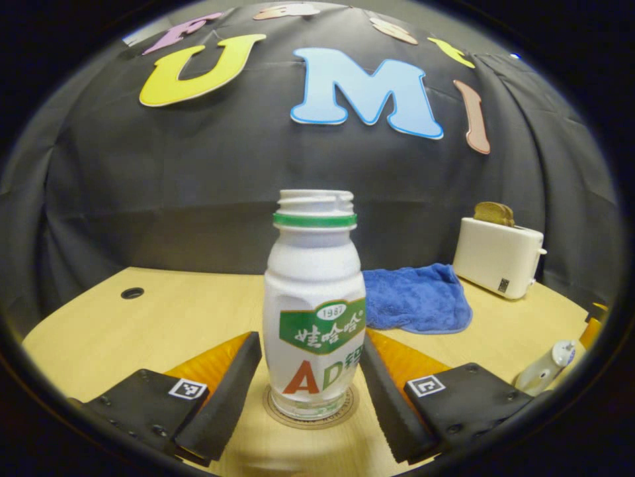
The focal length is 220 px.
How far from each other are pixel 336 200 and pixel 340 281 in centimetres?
4.0

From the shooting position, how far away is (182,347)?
0.700ft

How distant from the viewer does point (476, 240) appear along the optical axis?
428 millimetres

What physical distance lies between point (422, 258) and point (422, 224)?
106mm

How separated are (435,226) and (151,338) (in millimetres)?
663

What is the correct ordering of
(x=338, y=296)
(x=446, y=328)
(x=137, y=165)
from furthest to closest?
(x=137, y=165)
(x=446, y=328)
(x=338, y=296)

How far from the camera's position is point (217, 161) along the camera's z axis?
39.5 cm

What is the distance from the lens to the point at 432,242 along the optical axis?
51.1cm

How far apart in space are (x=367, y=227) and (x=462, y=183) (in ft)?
1.081

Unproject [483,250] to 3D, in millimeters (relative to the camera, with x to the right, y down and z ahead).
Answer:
(413, 31, 408)

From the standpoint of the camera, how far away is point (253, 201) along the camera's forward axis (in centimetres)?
43.0

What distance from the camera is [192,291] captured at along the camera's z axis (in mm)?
383

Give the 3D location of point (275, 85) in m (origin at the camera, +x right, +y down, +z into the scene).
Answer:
(-0.088, -0.405, 0.365)

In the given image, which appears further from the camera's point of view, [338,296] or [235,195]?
[235,195]

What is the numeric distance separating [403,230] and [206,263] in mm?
486

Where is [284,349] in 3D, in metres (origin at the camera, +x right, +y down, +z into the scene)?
(-0.016, 0.063, 0.092)

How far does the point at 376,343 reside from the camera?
0.392ft

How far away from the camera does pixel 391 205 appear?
0.468 meters

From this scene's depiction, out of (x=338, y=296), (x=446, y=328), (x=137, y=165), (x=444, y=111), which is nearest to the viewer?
(x=338, y=296)

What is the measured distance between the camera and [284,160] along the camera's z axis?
41.6 cm

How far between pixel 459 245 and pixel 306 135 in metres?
0.494

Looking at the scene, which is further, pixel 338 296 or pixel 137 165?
pixel 137 165
